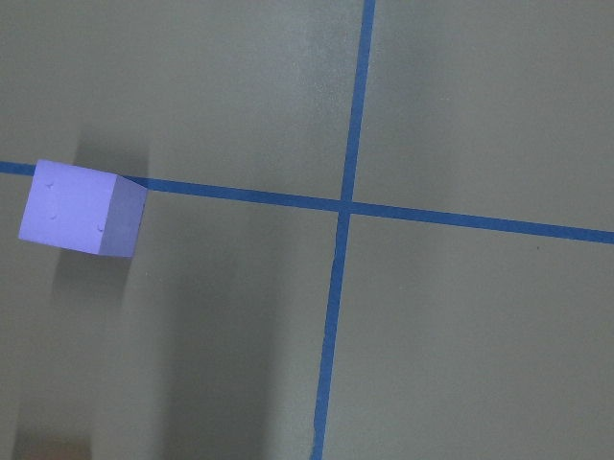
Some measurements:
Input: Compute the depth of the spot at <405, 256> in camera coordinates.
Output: 37.3 cm.
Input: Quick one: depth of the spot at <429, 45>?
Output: 39.2 cm.
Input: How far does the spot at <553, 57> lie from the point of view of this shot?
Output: 38.9 cm.
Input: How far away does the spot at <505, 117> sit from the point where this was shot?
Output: 38.4 cm.
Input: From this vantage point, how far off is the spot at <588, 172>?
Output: 37.8 cm.
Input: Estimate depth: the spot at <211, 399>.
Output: 36.3 cm.
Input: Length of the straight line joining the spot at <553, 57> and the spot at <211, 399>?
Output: 41.5 cm.
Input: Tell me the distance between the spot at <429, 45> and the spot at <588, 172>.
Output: 17.5 cm.
